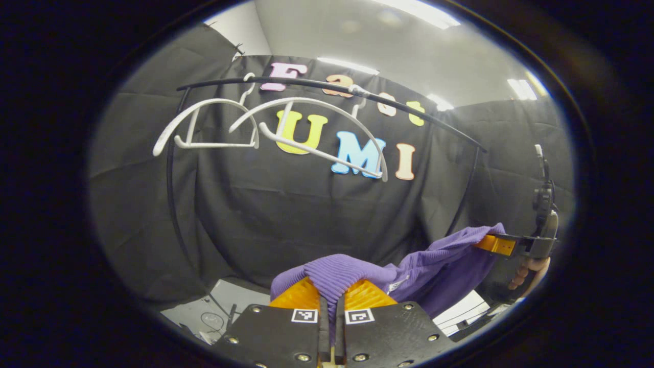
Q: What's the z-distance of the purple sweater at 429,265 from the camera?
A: That's 0.174 m.
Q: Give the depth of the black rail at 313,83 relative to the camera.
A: Looks like 0.277 m.
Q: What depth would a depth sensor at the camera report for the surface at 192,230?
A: Estimated at 0.688 m.
